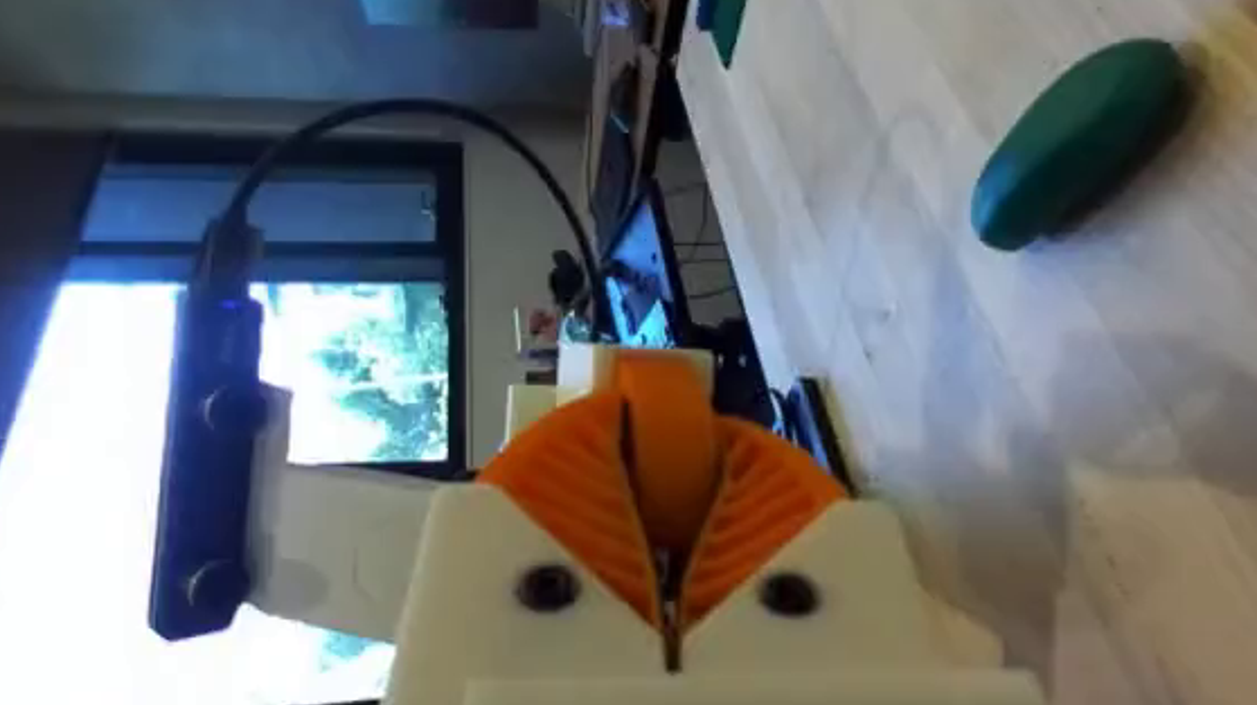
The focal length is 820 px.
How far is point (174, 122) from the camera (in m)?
2.532
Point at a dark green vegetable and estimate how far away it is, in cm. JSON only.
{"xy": [1075, 138], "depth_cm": 24.7}
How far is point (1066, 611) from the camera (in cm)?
29.0
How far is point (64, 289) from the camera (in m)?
2.316
